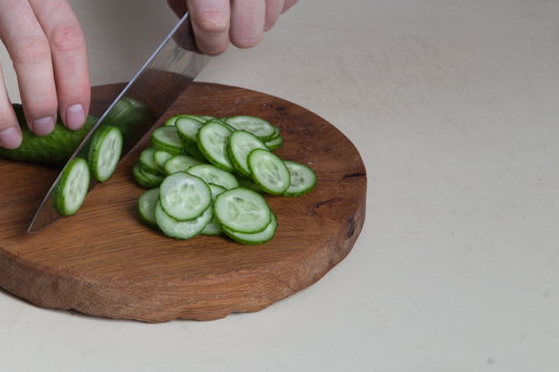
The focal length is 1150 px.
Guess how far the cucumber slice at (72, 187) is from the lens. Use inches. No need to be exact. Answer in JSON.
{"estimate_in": 29}
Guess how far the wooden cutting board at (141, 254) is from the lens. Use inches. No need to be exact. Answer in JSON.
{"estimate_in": 29}
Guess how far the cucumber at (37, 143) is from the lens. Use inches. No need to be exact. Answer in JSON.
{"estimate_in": 32}
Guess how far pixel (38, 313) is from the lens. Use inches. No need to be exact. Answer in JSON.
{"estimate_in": 29}
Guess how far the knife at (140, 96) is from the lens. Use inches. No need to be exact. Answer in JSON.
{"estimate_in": 33}
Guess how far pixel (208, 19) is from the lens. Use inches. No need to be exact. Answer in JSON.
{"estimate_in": 33}
